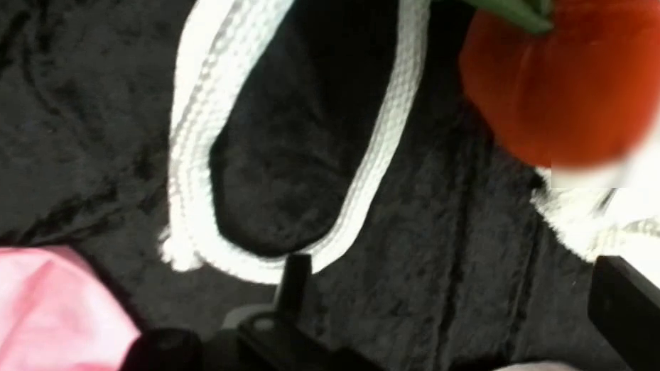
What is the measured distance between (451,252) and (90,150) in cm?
19.2

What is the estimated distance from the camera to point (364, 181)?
0.26 meters

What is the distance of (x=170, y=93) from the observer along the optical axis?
23.5 cm

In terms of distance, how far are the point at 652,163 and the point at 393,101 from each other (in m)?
0.12

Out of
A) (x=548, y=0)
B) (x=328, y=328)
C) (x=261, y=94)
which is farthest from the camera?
(x=328, y=328)

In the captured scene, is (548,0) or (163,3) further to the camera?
(163,3)

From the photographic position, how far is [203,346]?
113mm

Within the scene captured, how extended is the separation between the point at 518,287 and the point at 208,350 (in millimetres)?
244

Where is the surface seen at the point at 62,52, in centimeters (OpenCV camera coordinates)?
(-11.0, -5.5, 22.3)

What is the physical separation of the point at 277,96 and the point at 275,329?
0.15 m

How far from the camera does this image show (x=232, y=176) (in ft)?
0.84

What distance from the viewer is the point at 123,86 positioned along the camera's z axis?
23.2 centimetres

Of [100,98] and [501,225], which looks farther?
[501,225]

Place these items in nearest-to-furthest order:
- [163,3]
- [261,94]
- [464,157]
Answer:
[163,3]
[261,94]
[464,157]

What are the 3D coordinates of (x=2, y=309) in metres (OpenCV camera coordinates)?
(-0.156, 0.060, 0.255)

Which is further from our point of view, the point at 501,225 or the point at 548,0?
the point at 501,225

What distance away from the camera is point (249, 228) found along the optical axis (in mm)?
269

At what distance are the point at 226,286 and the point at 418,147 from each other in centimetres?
12.6

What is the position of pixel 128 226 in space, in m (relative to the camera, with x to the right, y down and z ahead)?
(-0.098, 0.020, 0.260)

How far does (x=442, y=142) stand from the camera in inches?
10.38

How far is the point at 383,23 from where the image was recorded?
0.23 m

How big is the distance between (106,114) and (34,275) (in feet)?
0.28

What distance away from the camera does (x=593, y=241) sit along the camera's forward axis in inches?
10.76
